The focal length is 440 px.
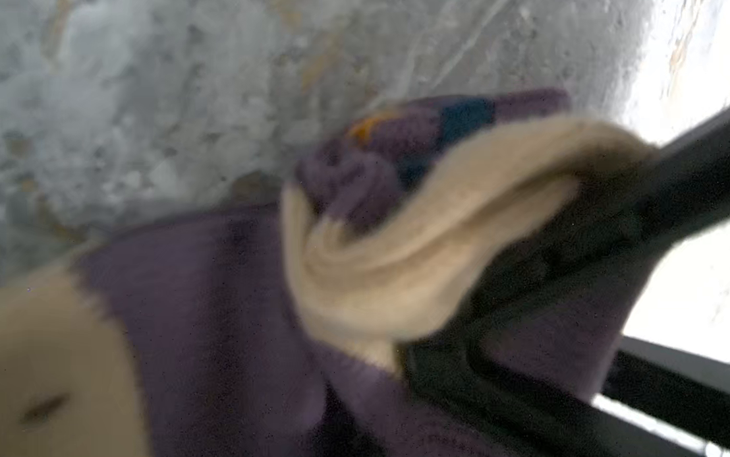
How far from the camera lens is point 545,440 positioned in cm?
6.9

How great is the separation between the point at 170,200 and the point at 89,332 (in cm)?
2.3

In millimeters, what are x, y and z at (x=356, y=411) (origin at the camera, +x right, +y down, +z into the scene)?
(-1, 32, 89)

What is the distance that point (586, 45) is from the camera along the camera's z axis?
107mm

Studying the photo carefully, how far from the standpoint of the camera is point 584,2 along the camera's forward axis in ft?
0.341

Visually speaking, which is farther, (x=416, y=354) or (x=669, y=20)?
(x=669, y=20)

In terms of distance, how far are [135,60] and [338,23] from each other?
3.4 centimetres

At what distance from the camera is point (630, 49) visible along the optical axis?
112 mm

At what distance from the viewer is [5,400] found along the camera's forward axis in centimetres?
8.2

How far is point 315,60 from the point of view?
8.8 centimetres

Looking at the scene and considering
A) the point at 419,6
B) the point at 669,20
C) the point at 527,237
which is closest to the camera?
the point at 527,237

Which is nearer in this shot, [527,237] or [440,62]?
[527,237]

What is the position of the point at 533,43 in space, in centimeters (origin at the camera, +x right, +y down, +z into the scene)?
(4.2, -4.3, 10.2)

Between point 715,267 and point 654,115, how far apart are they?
72 mm

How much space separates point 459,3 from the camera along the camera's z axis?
94 mm

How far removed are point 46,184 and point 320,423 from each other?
0.061 meters

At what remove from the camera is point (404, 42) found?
92 millimetres
